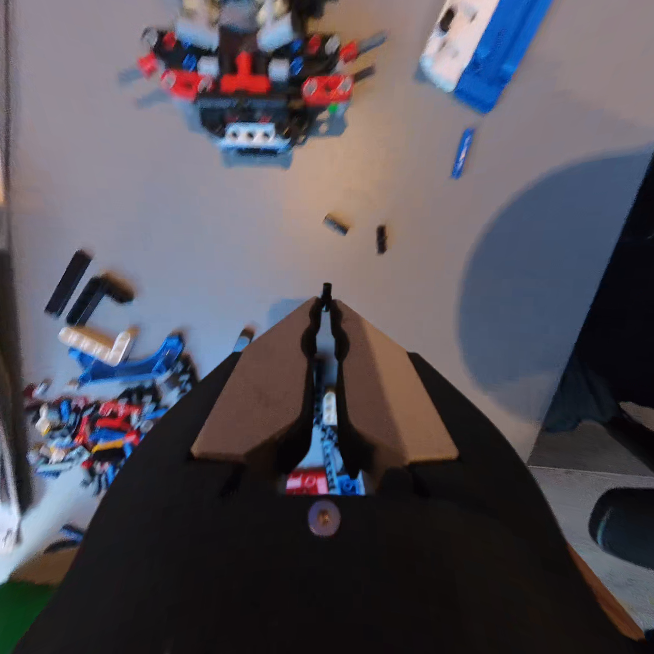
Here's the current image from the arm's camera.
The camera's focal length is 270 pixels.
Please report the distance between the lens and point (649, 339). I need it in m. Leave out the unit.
0.228

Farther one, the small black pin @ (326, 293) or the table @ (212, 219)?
table

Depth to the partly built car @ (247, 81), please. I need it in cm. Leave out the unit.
12.5

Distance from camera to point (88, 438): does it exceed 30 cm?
no

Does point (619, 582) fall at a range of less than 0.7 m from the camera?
no

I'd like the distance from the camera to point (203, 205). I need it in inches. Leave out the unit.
6.5

